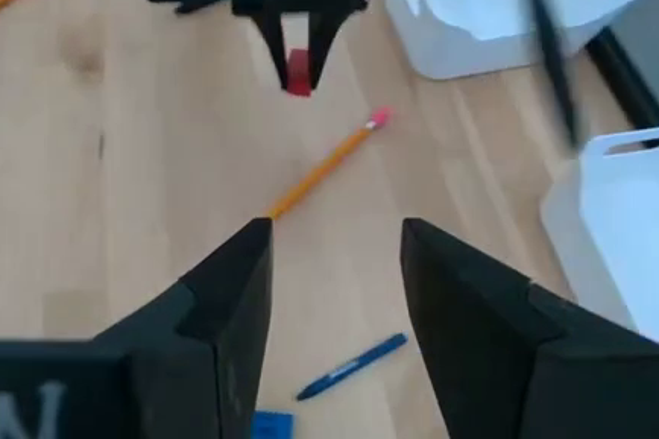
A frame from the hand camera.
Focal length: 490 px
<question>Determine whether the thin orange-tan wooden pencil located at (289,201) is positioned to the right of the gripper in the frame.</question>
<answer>Nope</answer>
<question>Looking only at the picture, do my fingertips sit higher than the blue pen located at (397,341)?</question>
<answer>Yep.</answer>
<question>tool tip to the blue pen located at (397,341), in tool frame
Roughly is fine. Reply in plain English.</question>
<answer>Head 0.07 m to the right, 0.19 m down and 0.19 m forward.</answer>
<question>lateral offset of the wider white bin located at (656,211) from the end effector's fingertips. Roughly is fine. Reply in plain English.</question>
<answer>Probably 0.30 m to the right.</answer>
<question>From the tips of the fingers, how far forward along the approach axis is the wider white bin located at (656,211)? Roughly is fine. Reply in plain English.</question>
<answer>0.27 m from the fingertips.</answer>
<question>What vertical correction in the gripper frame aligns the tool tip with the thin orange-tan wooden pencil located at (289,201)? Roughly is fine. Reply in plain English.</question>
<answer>For the arm to point straight at the thin orange-tan wooden pencil located at (289,201), its up/down shift in the gripper frame is 0.12 m down.</answer>
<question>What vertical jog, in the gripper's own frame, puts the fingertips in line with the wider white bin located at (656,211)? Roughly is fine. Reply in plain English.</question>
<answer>The up/down offset of the wider white bin located at (656,211) from the tool axis, in the tool frame, is 0.13 m down.</answer>
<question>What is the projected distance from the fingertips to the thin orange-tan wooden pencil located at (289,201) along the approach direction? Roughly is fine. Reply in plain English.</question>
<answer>The thin orange-tan wooden pencil located at (289,201): 0.27 m.</answer>
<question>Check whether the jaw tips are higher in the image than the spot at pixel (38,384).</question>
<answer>Yep.</answer>
